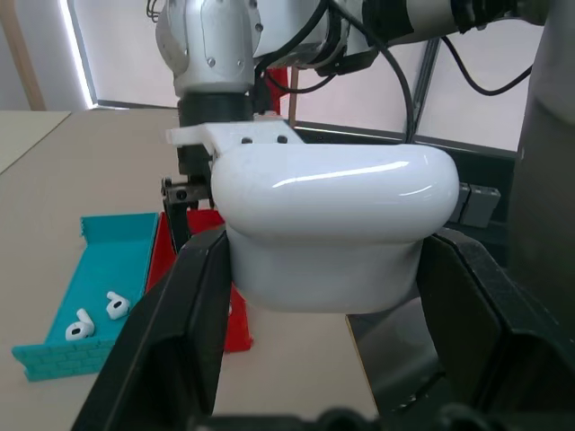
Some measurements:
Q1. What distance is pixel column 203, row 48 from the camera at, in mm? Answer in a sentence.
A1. In this image, the depth of pixel column 203, row 48 is roughly 202 mm.

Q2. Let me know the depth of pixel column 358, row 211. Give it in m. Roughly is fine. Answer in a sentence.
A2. Seen from the camera, pixel column 358, row 211 lies at a depth of 0.07 m.

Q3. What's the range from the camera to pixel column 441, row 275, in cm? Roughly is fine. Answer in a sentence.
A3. Pixel column 441, row 275 lies at roughly 8 cm from the camera.

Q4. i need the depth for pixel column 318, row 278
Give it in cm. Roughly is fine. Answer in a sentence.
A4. The z-distance from the camera to pixel column 318, row 278 is 9 cm.

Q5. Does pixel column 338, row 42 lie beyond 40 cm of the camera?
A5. Nope.

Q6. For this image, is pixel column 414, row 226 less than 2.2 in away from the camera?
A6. Nope.

